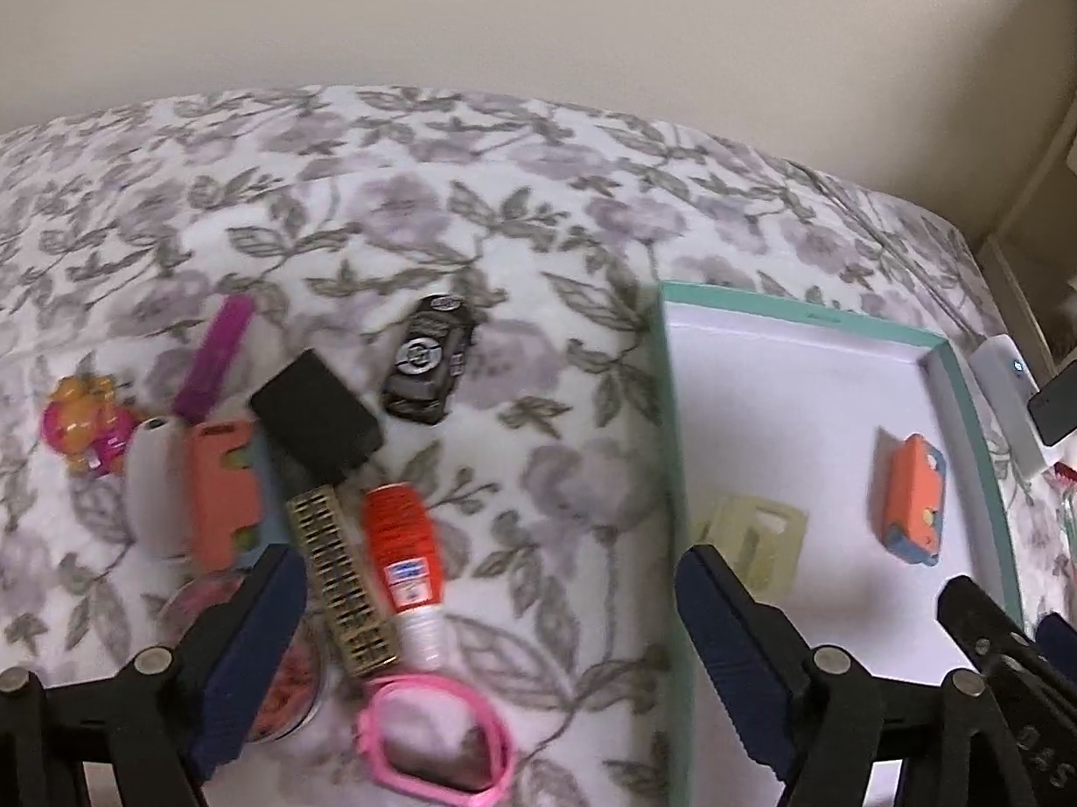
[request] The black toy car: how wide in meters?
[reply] 0.033 m
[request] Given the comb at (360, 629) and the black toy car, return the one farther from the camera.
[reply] The black toy car
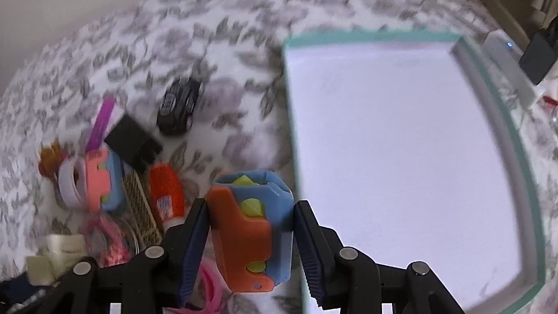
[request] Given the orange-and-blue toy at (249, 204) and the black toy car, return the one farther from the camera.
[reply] The black toy car
